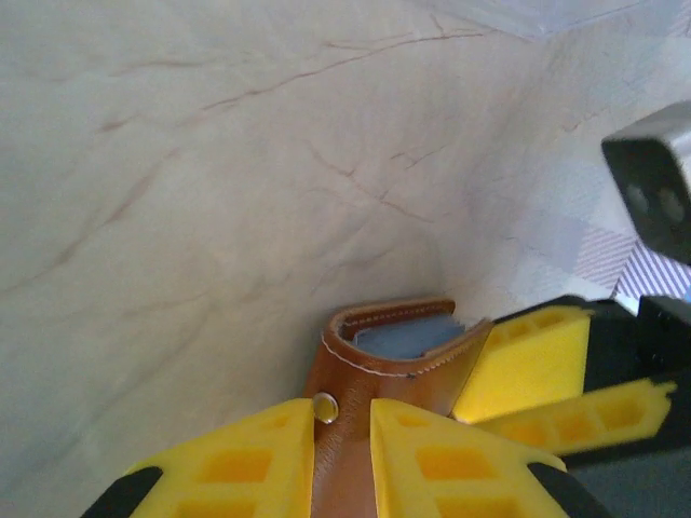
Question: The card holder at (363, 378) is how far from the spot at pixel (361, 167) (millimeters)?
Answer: Roughly 47 mm

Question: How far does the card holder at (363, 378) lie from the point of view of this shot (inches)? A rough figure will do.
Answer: Roughly 4 in

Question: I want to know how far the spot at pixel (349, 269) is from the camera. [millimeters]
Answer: Roughly 106 mm

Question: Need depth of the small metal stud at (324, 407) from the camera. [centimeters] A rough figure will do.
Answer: Roughly 10 cm

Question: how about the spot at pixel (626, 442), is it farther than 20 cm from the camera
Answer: No

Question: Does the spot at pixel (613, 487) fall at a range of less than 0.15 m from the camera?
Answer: Yes

